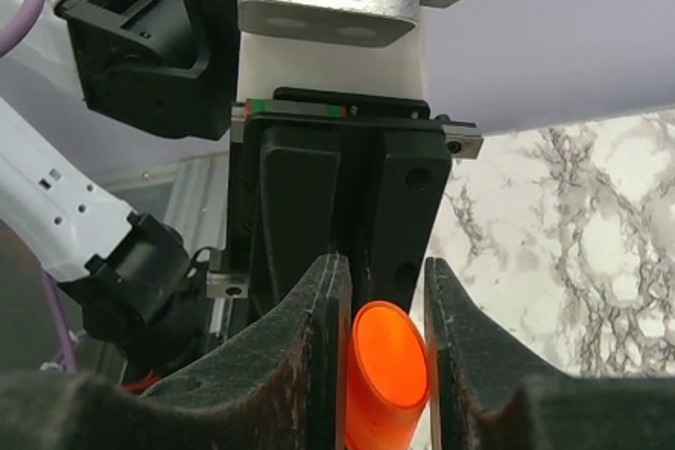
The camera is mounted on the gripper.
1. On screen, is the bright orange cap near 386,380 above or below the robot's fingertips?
Below.
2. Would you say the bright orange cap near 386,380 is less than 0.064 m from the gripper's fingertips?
Yep.
